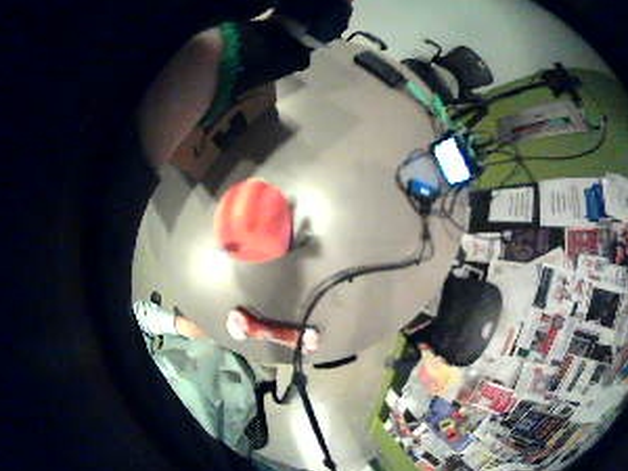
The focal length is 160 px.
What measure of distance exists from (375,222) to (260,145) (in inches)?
10.91

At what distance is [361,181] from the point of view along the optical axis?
0.30 metres

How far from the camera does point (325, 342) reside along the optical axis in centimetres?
31.4

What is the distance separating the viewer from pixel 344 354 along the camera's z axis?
0.32m

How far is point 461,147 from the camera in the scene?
0.22 m

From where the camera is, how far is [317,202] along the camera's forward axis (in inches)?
11.62

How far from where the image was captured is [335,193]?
29.8 centimetres

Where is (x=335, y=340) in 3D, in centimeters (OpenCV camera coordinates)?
(3.9, 23.9, 31.7)

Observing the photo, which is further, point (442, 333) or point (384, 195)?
point (442, 333)

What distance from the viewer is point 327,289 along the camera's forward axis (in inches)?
11.70

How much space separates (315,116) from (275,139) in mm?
97

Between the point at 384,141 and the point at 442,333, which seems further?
the point at 442,333

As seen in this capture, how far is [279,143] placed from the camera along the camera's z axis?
28.2cm

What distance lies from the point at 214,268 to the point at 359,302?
0.30m

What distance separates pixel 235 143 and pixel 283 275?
0.27 metres

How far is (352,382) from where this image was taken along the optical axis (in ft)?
3.85

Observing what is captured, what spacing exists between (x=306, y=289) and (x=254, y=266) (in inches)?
4.23

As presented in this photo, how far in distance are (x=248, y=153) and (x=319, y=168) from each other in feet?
0.46

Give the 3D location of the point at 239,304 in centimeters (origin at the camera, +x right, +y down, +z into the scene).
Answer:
(-15.3, 13.3, 29.1)

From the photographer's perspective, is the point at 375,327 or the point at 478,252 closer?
the point at 375,327

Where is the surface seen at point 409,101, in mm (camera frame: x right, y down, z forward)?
(239, -387, 300)
